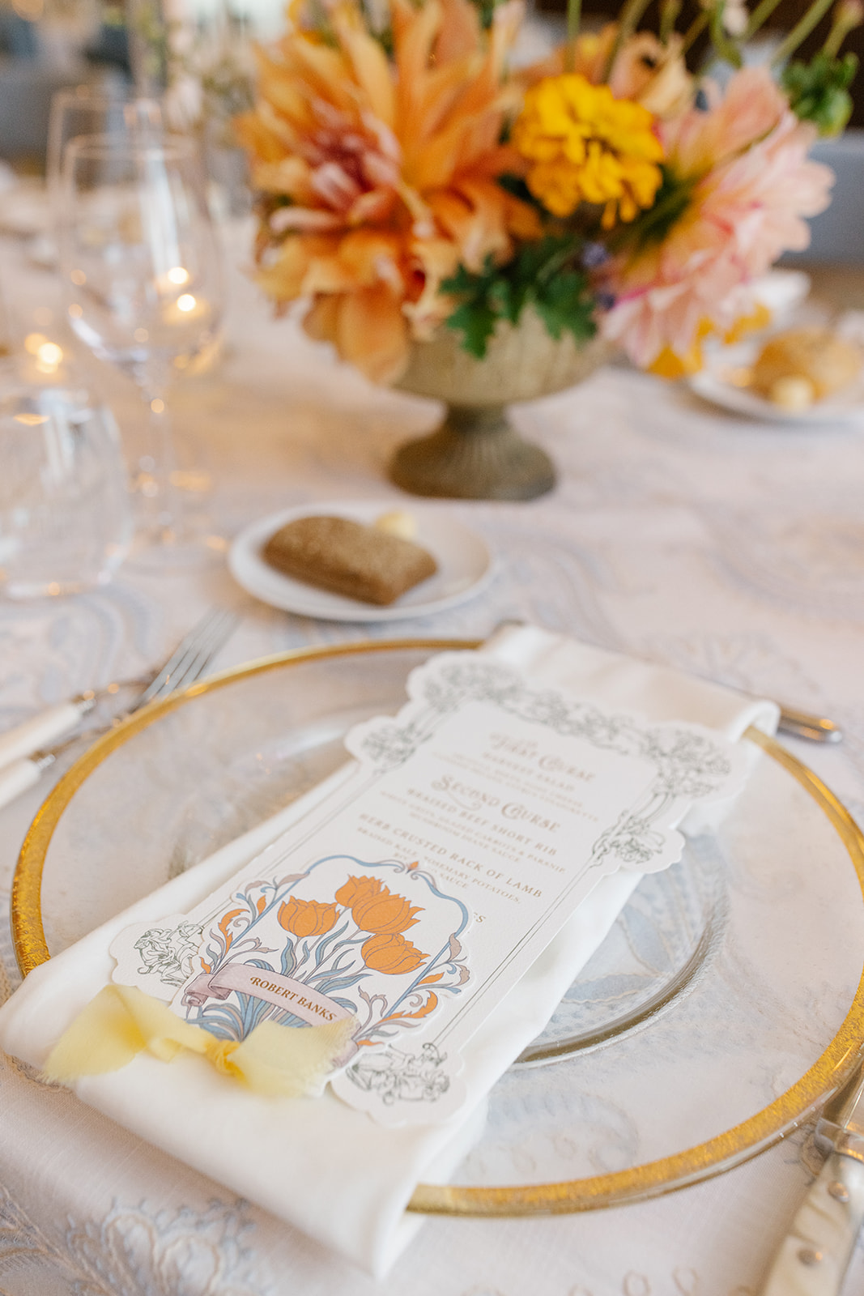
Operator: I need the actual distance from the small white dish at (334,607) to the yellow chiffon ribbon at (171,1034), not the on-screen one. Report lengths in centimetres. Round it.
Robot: approx. 29 cm
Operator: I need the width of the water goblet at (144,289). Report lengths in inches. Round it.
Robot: approx. 3 in
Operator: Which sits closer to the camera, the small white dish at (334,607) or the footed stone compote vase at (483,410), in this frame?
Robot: the small white dish
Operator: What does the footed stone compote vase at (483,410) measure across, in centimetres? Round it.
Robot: approx. 12 cm
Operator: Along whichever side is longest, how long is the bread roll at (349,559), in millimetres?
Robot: approx. 85 mm
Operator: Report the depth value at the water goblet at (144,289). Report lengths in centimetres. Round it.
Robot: approx. 76 cm
